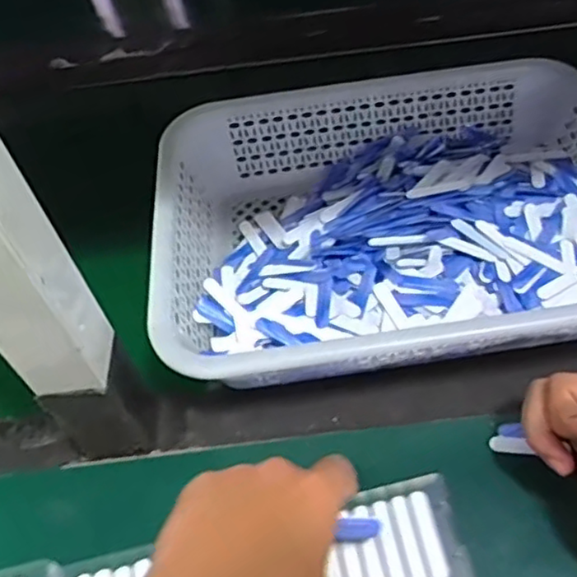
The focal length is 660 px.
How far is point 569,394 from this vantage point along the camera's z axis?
0.36 metres

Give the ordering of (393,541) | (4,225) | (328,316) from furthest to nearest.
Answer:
1. (328,316)
2. (393,541)
3. (4,225)

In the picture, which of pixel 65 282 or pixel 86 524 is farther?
pixel 86 524

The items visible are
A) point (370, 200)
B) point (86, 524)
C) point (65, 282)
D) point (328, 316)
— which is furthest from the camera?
point (370, 200)

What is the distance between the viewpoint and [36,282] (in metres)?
0.32

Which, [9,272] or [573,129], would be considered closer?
[9,272]

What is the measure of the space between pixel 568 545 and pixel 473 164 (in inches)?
12.03

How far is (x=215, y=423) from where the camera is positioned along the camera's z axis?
0.48m

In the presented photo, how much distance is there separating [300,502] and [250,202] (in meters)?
0.33

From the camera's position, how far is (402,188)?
1.814 feet

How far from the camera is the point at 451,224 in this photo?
19.77 inches

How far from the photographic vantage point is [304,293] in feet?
1.69

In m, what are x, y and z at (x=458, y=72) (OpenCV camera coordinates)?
(0.147, -0.188, 0.553)

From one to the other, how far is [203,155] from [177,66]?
0.769ft

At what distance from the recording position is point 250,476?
353 millimetres

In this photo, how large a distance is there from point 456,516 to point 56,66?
0.65 m

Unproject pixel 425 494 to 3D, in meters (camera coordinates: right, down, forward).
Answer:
(0.087, 0.128, 0.415)

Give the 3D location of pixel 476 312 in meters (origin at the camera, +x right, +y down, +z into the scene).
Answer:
(0.136, 0.017, 0.466)

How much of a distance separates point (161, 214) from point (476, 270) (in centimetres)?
24.0

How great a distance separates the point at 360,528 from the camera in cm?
38.4

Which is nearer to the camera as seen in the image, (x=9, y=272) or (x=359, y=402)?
(x=9, y=272)

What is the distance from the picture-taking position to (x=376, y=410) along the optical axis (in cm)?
46.9

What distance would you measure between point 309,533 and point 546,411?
151mm
